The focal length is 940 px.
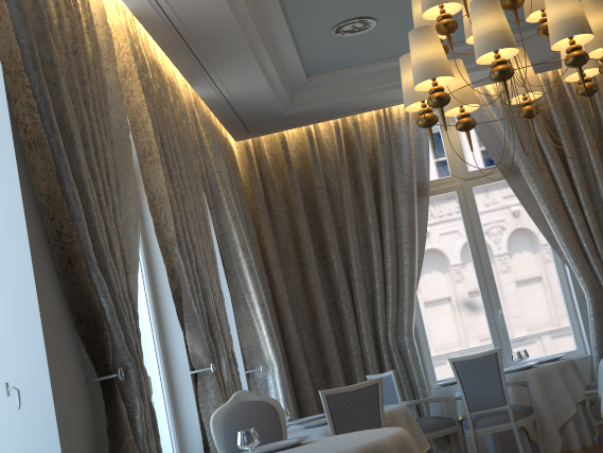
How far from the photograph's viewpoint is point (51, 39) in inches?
196

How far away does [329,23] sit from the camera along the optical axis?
8.65 m

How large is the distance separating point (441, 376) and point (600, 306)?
23.8ft

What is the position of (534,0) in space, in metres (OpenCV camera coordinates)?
(1.56, -1.51, 6.15)

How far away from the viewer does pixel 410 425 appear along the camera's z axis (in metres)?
7.66

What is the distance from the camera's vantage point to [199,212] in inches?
313

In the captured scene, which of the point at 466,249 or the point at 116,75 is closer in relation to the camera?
the point at 116,75

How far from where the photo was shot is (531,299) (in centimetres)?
1723

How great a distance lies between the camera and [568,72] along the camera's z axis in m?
6.14

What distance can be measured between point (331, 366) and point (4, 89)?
652cm

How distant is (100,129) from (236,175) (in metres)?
4.89

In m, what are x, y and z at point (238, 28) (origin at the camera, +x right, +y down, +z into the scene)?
(-0.51, -1.61, 7.63)

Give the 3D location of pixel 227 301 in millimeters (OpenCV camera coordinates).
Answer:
(-753, 767, 9730)

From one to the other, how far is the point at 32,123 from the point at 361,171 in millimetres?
6559

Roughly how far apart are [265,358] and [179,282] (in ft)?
9.06

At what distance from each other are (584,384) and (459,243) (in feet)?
27.3

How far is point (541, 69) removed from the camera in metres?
10.7

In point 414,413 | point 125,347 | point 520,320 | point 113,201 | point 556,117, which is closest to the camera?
point 125,347

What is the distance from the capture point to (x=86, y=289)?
4844mm

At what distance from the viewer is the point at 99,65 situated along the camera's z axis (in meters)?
6.07

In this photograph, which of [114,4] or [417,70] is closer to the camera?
[417,70]

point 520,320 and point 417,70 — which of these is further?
point 520,320

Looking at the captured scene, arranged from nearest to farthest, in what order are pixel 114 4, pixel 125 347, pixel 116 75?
pixel 125 347 < pixel 116 75 < pixel 114 4
